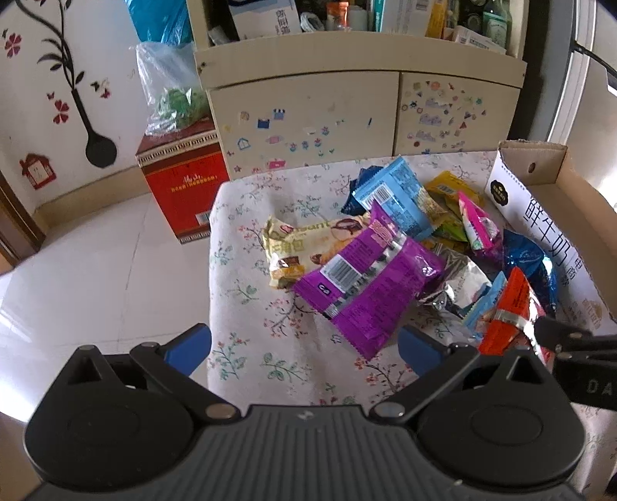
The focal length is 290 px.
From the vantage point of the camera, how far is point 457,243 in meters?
0.276

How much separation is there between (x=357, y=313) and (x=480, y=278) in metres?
0.119

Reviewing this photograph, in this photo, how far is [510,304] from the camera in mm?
181

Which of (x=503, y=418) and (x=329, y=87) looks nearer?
(x=503, y=418)

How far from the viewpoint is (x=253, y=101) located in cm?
33.5

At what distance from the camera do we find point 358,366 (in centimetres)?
22.6

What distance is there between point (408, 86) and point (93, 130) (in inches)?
36.36

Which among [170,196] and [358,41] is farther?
[170,196]

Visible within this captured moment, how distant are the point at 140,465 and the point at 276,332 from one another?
21.7 cm

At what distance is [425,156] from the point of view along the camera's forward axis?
1.425 ft

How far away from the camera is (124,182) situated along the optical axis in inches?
33.42

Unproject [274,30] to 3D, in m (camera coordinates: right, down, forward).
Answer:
(-0.039, -0.291, 0.280)

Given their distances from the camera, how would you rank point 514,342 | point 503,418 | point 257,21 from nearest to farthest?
point 503,418
point 514,342
point 257,21

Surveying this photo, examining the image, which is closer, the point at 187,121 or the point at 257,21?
the point at 257,21

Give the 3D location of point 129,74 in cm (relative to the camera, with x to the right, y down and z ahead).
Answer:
(-50.9, -53.6, 58.9)

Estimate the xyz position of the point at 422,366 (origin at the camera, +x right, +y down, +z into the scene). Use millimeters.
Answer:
(48, 45, 106)

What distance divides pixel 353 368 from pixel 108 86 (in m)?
0.950

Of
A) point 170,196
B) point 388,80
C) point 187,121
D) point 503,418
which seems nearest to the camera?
point 503,418

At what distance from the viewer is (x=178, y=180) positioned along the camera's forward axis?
583mm

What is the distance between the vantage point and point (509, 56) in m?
0.296

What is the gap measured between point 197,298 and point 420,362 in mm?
593

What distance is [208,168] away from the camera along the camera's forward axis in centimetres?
58.5

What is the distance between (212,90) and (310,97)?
13.1cm
